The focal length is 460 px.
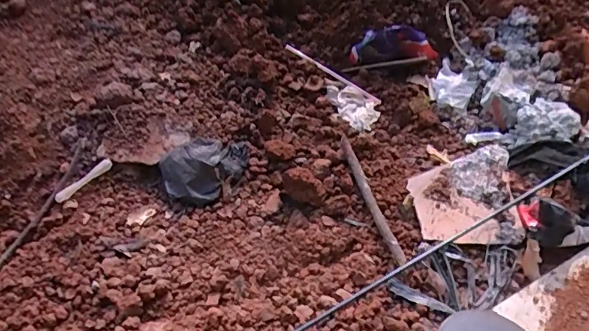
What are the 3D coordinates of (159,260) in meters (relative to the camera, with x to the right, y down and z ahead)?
(-0.206, 0.145, 0.697)

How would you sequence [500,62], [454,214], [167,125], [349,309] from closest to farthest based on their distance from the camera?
[349,309] < [454,214] < [167,125] < [500,62]

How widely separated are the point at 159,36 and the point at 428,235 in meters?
0.650

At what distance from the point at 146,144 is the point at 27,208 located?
212 mm

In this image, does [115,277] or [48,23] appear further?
[48,23]

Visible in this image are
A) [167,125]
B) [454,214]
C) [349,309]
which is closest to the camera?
[349,309]

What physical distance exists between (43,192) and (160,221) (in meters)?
0.203

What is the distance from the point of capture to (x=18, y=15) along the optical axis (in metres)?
0.903

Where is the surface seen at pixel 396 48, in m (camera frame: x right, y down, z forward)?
(0.219, -0.250, 0.980)

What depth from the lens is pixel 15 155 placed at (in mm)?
772

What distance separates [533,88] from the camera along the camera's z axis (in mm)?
910

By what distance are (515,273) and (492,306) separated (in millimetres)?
68

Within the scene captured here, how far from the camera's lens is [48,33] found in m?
0.921

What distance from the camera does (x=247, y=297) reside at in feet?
2.248

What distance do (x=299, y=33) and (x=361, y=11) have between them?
0.143 metres

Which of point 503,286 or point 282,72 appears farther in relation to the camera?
point 282,72

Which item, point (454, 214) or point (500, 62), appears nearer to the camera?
point (454, 214)

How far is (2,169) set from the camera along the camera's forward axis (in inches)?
29.56

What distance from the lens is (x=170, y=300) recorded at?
0.662 meters

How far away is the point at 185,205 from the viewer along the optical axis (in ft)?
2.513

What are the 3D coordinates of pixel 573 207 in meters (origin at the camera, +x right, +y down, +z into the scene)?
(0.456, 0.068, 0.748)

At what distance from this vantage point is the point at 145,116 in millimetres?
809

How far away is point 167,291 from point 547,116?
2.404 feet
